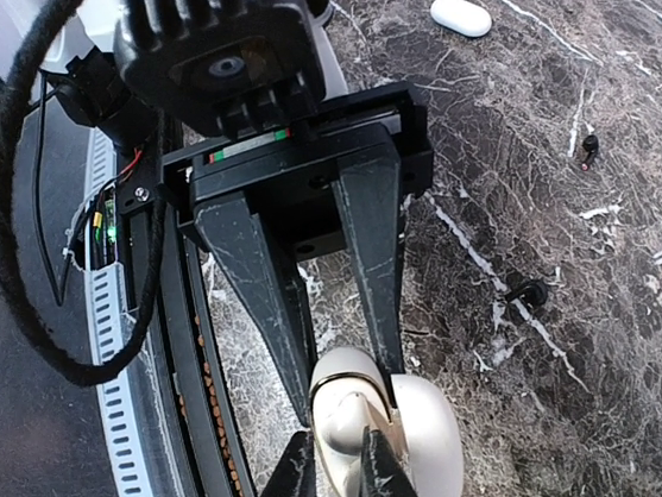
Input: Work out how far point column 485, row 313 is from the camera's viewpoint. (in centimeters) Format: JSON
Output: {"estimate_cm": 26.6}
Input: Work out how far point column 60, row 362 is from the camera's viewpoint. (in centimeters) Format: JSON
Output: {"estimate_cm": 9.9}
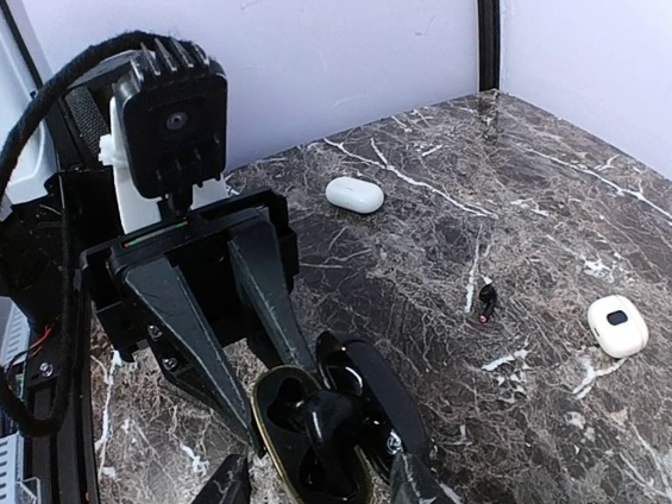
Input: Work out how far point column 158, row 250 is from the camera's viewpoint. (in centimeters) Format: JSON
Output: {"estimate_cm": 15.3}
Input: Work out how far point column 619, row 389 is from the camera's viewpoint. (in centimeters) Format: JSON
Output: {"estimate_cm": 23.9}
